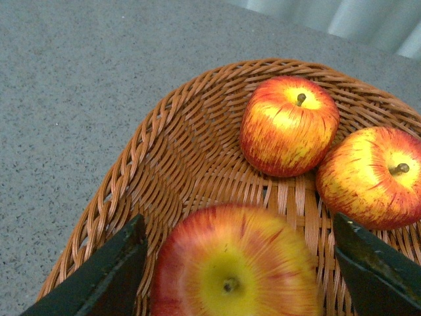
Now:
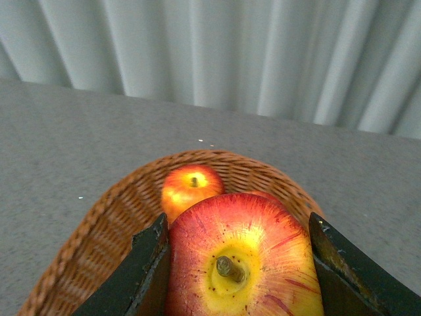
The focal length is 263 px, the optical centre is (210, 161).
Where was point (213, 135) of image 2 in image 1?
[275, 50]
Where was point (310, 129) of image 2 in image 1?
[394, 60]
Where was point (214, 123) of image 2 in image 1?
[273, 35]
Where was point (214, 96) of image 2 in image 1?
out of view
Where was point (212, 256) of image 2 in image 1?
moved
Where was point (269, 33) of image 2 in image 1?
out of view
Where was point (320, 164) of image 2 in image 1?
[413, 106]
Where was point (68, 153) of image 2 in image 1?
[84, 47]
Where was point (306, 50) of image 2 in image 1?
out of view
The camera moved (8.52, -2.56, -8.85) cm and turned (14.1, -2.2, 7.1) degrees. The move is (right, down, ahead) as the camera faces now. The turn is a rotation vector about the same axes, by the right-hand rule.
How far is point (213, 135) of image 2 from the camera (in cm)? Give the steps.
Match in image 1: (275, 50)
Lens distortion: small
With the camera's turn undone = (275, 50) rotated by (-14.1, 2.2, -7.1) degrees = (271, 112)
Disparity in x = 271 - 213 = 58 px
Pixels from centre = 271 - 210 = 61 px
Depth = (focal length * move right - pixels from centre * move ahead) / disparity = (263 * 8.52 - 61 * (-8.85)) / 58 = (2240.76 - (-539.85)) / 58 = 2780.61 / 58 = 47.9 cm
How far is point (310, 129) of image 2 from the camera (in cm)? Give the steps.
Match in image 1: (394, 60)
Lens distortion: small
With the camera's turn undone = (394, 60) rotated by (-14.1, 2.2, -7.1) degrees = (386, 106)
Disparity in x = 386 - 310 = 76 px
Pixels from centre = 386 - 210 = 176 px
Depth = (focal length * move right - pixels from centre * move ahead) / disparity = (263 * 8.52 - 176 * (-8.85)) / 76 = (2240.76 - (-1557.6)) / 76 = 3798.36 / 76 = 50.0 cm
